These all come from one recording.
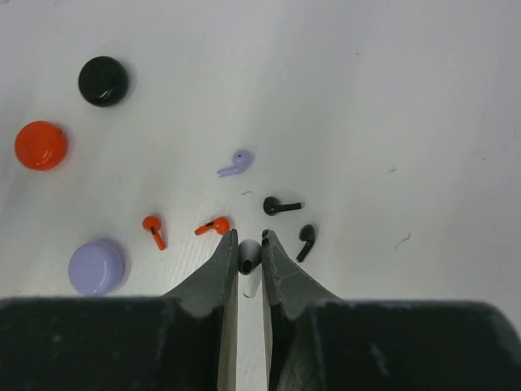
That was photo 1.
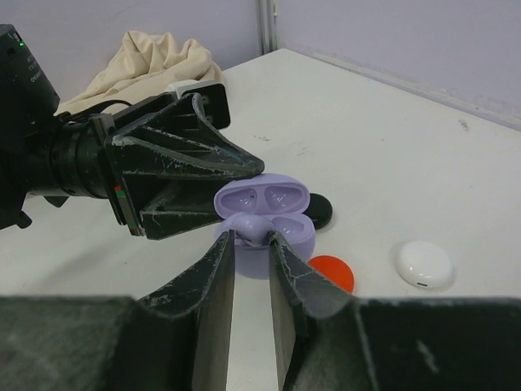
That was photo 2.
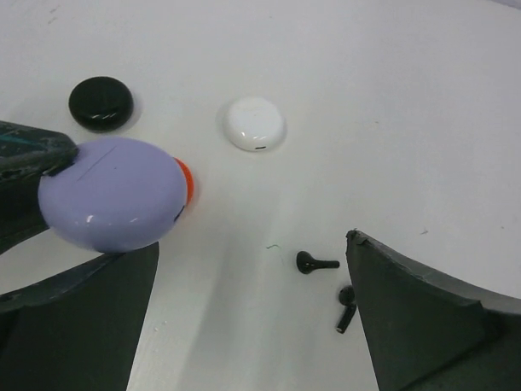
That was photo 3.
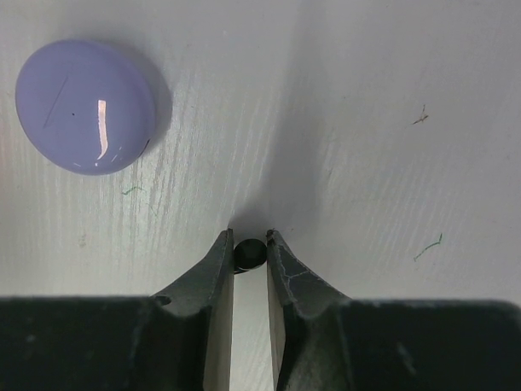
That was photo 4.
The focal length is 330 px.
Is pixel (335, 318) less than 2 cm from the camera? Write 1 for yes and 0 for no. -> 0
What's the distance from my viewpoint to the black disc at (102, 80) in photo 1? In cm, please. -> Approx. 31.1 cm
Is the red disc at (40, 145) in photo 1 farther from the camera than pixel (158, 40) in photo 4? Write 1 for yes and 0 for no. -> 1
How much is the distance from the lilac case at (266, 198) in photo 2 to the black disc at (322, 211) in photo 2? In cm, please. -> Approx. 20.7 cm
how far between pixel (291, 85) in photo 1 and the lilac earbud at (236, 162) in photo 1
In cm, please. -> Approx. 8.6 cm
